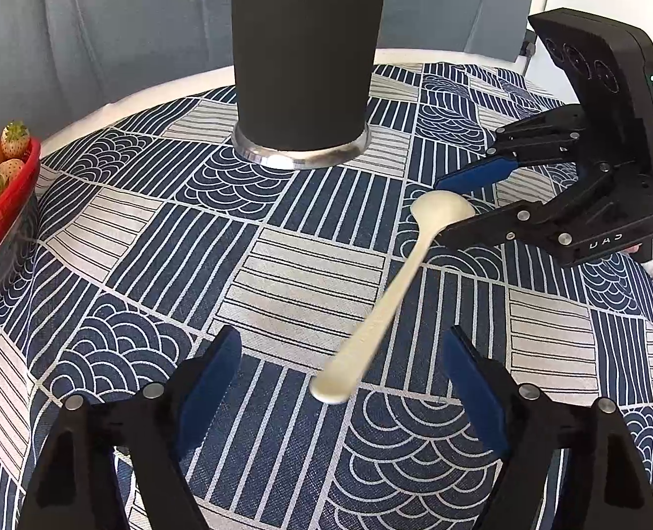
From the lens, point (118, 339) is about 4.9 inches away.
The distance from the camera to the tall black utensil holder seen at (308, 51) is 5.8 inches.
Point (600, 227) has a depth from the camera of 3.8 inches.
The picture puts point (311, 404) at a depth of 4.7 inches.
